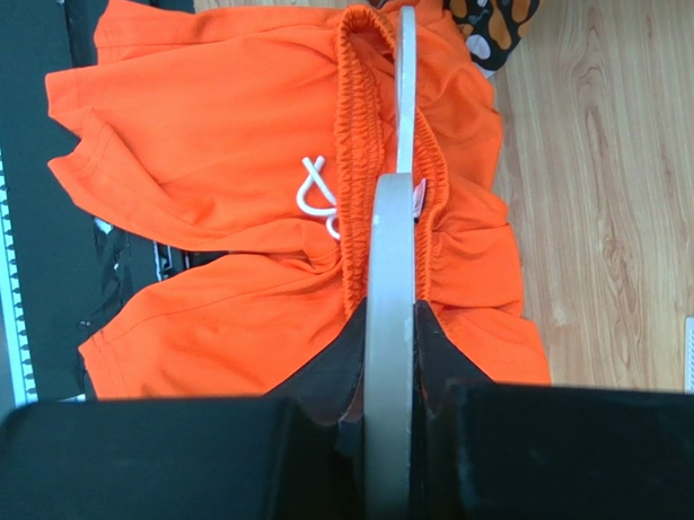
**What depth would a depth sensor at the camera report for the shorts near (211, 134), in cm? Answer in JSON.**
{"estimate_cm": 39.1}

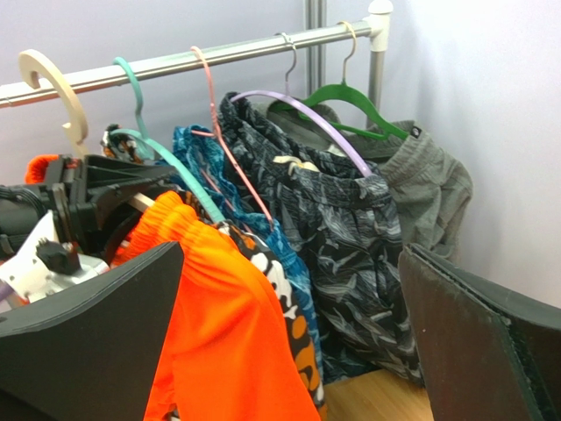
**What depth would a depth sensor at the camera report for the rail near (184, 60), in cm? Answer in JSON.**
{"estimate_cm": 41.8}

